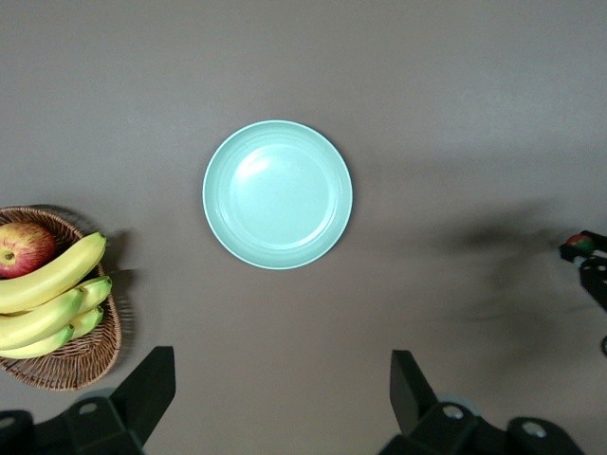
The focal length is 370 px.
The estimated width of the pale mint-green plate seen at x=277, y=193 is 0.201 m.
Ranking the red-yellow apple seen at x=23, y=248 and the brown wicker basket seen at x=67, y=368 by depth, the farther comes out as the brown wicker basket.
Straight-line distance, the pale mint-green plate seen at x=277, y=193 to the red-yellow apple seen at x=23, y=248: 0.329 m.
